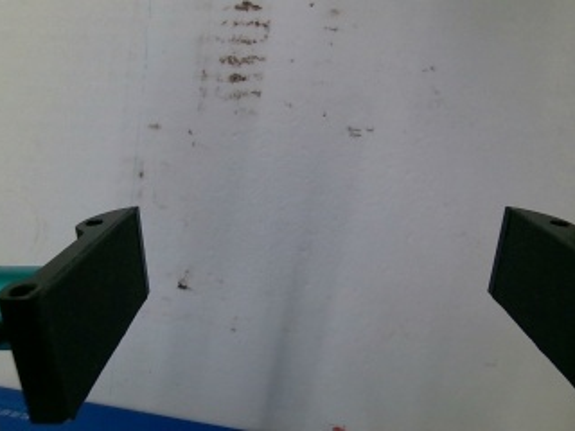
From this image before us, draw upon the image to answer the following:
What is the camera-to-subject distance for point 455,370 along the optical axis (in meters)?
0.238

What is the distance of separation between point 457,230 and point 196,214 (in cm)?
16.1

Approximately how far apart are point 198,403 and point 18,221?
167 millimetres

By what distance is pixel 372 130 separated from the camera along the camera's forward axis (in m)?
0.239

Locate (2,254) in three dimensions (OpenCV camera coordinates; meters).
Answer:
(-0.189, 0.026, 0.255)

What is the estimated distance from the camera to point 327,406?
0.243 m

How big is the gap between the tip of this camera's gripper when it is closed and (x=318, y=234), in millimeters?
129

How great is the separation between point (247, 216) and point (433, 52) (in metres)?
0.152

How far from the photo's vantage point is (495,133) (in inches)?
9.26

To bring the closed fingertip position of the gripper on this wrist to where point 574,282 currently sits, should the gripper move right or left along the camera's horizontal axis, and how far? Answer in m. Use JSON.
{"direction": "right", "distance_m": 0.049}

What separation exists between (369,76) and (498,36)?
81 millimetres

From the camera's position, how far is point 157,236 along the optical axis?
0.248m

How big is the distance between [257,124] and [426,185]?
110 millimetres

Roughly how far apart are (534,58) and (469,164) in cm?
7.4

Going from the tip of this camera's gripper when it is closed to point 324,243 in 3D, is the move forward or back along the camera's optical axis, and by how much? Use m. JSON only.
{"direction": "forward", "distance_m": 0.128}

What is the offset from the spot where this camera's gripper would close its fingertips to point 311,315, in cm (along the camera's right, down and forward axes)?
(0.6, 5.5, 12.9)

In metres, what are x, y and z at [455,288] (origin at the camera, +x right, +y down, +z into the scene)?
(0.102, 0.044, 0.238)

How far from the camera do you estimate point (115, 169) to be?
0.249 m

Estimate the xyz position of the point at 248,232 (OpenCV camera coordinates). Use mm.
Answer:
(-24, 11, 245)

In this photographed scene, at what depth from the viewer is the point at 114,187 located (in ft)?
0.819

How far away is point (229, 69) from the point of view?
0.244 metres

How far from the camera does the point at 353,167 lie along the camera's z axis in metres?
0.240
